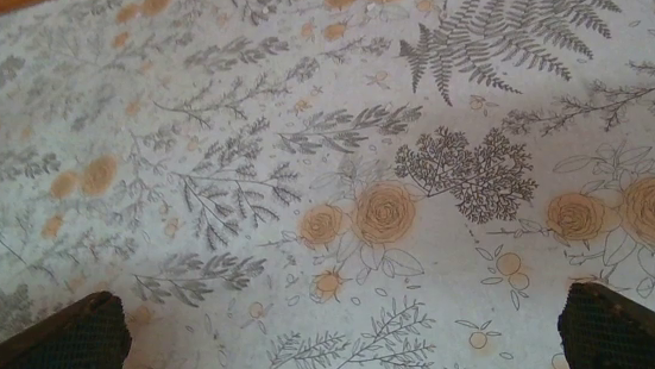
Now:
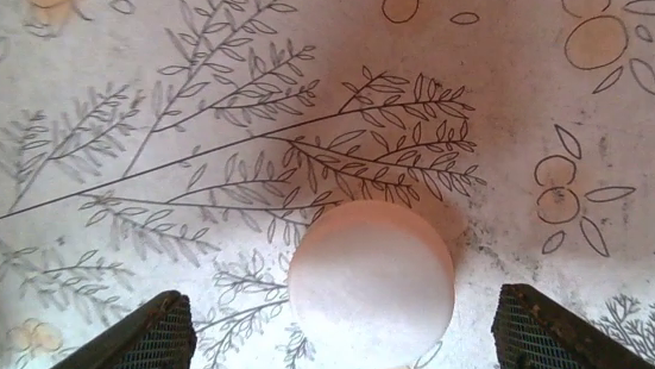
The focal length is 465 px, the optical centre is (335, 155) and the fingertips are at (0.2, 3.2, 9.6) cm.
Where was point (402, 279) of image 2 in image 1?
out of view
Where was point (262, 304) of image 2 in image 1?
out of view
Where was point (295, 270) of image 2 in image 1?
out of view
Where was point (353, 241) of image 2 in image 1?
out of view
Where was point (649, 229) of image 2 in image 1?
out of view
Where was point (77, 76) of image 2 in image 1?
[323, 324]
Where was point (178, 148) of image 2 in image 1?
out of view
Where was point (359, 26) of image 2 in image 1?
[458, 344]
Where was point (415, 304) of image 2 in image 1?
out of view
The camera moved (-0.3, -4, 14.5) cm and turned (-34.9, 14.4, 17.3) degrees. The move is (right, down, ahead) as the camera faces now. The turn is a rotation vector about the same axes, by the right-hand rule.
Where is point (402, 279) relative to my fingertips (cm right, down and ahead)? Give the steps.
Same point in image 1: out of view, so can't triangulate
Depth ≈ 9.9 cm
Right of the camera = (x - centre x) · depth / focal length = (402 - 335) · 9.9 / 465 = 1.4 cm
Down from the camera = (y - centre y) · depth / focal length = (279 - 155) · 9.9 / 465 = 2.6 cm
From the fingertips = (right, down, depth) - fingertips = (1.4, 2.6, 9.9) - (0.2, 3.2, 9.6) = (1.2, -0.6, 0.3) cm
Would the fingertips close on that exact spot? maybe
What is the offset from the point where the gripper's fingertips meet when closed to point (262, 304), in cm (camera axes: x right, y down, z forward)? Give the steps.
Same point in image 1: out of view, so can't triangulate
Depth ≈ 12.5 cm
Right of the camera = (x - centre x) · depth / focal length = (262 - 335) · 12.5 / 465 = -2.0 cm
Down from the camera = (y - centre y) · depth / focal length = (304 - 155) · 12.5 / 465 = 4.0 cm
From the fingertips = (right, down, depth) - fingertips = (-2.0, 4.0, 12.5) - (0.2, 3.2, 9.6) = (-2.2, 0.8, 2.9) cm
Would the fingertips close on that exact spot? no
